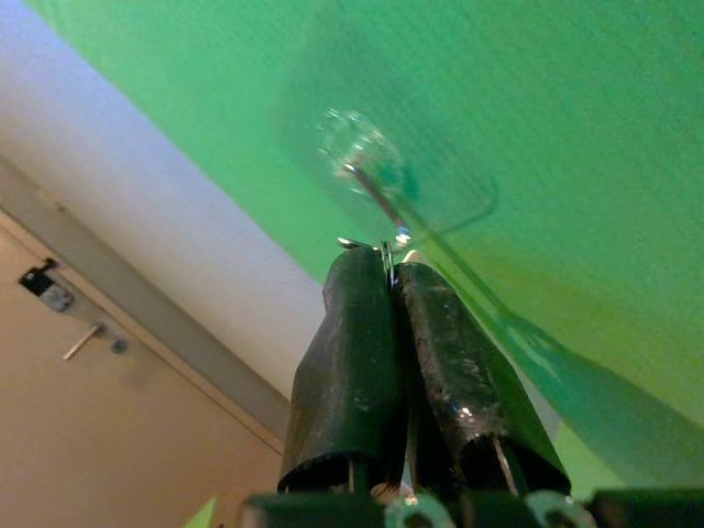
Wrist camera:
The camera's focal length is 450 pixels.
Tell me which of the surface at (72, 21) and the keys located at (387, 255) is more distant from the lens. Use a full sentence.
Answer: Of the two, the surface at (72, 21) and the keys located at (387, 255), the farther is the surface at (72, 21).
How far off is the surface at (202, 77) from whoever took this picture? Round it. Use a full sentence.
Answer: The distance between the lens and the surface at (202, 77) is 13 centimeters.
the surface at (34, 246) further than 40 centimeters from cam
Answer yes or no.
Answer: yes
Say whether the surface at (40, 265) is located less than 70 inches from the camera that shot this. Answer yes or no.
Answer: yes
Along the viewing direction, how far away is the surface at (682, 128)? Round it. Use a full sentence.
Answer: From where the picture was taken, the surface at (682, 128) is about 6 centimeters away.
